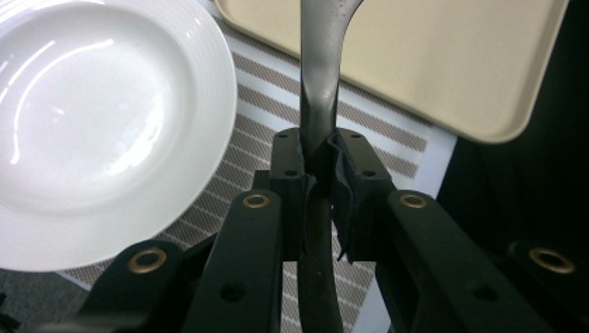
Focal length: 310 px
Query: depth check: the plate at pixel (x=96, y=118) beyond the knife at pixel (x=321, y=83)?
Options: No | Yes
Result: Yes
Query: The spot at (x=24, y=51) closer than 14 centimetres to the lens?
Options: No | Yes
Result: No
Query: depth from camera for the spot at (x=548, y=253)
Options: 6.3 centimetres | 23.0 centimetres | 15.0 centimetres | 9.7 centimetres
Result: 6.3 centimetres
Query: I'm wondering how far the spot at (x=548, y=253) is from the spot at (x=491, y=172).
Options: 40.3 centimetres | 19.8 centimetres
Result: 19.8 centimetres
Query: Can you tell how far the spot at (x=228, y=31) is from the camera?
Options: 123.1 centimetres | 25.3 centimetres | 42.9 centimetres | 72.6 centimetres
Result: 25.3 centimetres
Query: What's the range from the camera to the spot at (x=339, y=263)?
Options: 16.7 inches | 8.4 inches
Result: 8.4 inches
